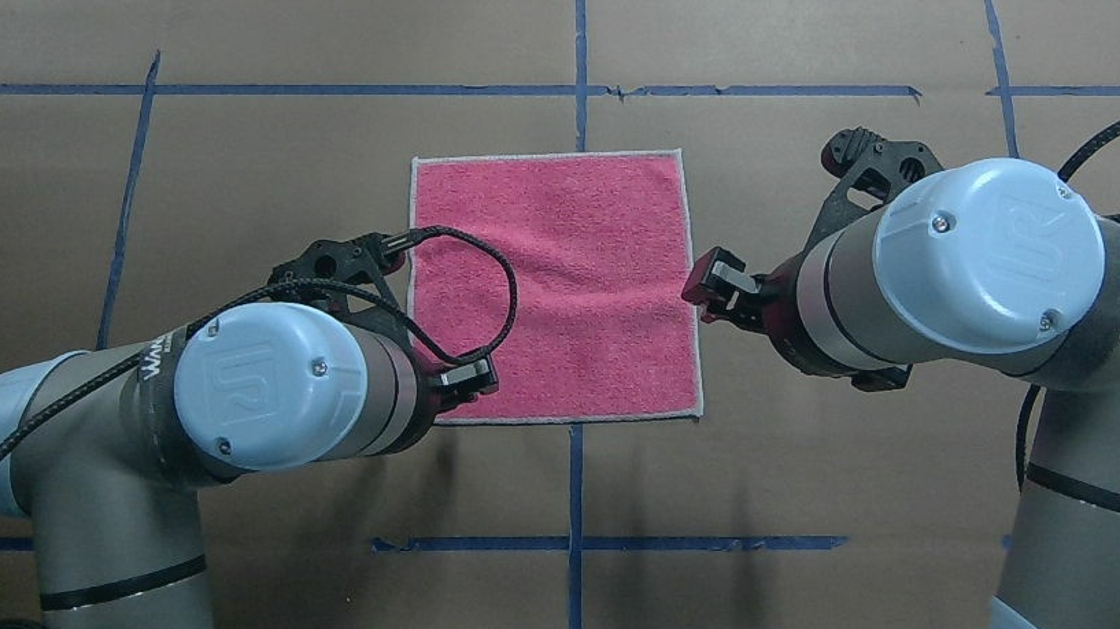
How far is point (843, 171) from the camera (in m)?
0.549
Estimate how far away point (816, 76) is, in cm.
90.1
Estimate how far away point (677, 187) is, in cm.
85.9
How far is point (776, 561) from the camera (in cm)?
75.5
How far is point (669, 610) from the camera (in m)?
0.739
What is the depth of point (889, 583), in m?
0.753
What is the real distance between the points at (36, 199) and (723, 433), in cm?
63.8
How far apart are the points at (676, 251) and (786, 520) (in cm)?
23.9
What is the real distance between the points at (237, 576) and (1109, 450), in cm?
63.0
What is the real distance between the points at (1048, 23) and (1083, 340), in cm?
63.2
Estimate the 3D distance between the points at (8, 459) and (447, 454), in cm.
37.5
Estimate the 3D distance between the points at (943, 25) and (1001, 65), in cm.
6.6
